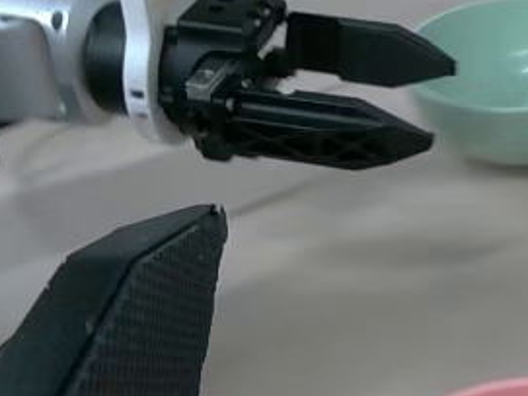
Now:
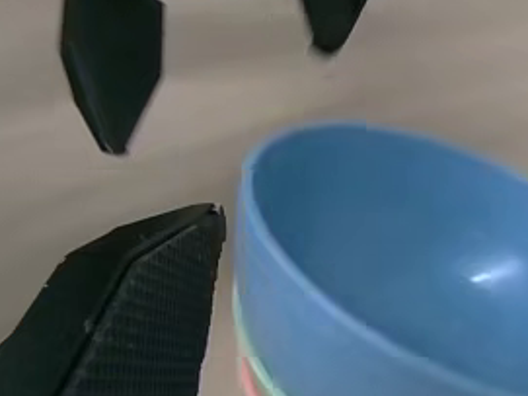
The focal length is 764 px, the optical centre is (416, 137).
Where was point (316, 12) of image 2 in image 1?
moved
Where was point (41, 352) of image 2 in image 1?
on the gripper
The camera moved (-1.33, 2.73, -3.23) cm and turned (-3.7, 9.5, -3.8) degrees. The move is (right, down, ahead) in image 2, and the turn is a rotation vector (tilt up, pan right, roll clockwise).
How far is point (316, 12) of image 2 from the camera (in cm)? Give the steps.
In image 1: it moved, so can't triangulate
Depth ≈ 16.6 cm
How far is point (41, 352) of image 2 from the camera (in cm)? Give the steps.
In image 1: it moves with the camera, so can't triangulate
Depth ≈ 6.4 cm
